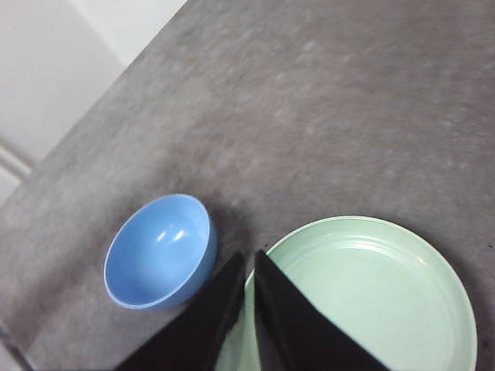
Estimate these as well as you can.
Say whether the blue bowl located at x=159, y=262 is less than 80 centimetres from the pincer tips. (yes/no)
Yes
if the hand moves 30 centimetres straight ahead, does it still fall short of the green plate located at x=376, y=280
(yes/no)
No
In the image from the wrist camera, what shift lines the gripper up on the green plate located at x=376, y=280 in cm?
11.6 centimetres to the right and 15.1 centimetres down.
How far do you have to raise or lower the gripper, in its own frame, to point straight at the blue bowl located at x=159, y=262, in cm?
21.0 centimetres down.
